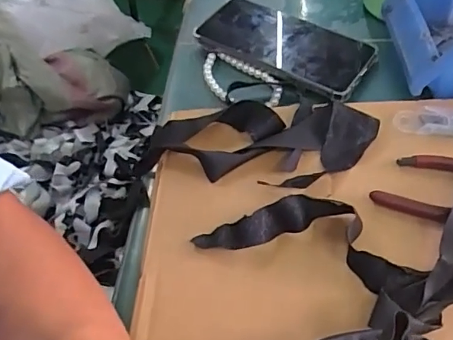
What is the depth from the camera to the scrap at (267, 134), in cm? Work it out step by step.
Edge pixels: (149, 141), (373, 141)
Real size parallel to the image plane ≈ 17.2 cm
Apparent size = 373 - 149 = 224 px
Focal length ≈ 480 px
Distance = focal length × real size / apparent size = 480 × 17.2 / 224 = 36.9 cm
